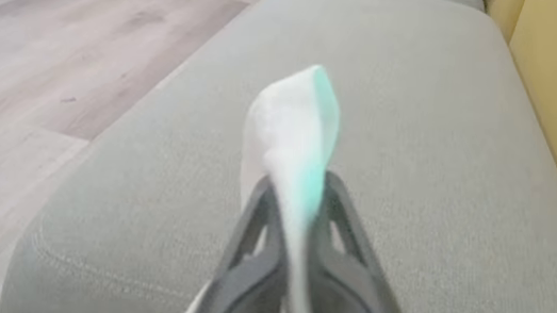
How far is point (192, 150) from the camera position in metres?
0.556

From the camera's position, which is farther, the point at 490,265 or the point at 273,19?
the point at 273,19

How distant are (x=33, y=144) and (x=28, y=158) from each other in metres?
0.053

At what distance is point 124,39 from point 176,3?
445 mm

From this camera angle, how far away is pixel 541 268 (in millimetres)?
489

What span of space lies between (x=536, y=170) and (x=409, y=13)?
563 mm

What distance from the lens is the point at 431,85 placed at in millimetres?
787

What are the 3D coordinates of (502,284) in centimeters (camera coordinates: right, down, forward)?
(19.7, 11.3, 45.8)

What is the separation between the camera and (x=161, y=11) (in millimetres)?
1983

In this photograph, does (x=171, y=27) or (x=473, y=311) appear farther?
(x=171, y=27)

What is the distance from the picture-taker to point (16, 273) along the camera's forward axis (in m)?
0.470

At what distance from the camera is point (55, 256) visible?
0.456 meters

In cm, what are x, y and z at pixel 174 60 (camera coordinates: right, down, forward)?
(-32.0, -29.7, 161.8)

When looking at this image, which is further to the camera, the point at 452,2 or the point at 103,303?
the point at 452,2

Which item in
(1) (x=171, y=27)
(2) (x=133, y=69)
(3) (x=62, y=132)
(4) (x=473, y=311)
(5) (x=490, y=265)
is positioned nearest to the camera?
(4) (x=473, y=311)

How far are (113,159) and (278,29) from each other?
45.2 centimetres

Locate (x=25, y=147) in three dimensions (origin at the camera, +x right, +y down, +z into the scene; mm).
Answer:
(-540, -19, 1129)

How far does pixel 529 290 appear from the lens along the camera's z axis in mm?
460

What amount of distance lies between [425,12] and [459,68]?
0.300m

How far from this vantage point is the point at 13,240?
35.58 inches

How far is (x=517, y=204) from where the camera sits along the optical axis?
0.566 meters

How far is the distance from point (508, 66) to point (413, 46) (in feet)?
0.637

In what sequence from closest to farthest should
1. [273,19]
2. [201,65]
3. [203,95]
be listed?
[203,95]
[201,65]
[273,19]
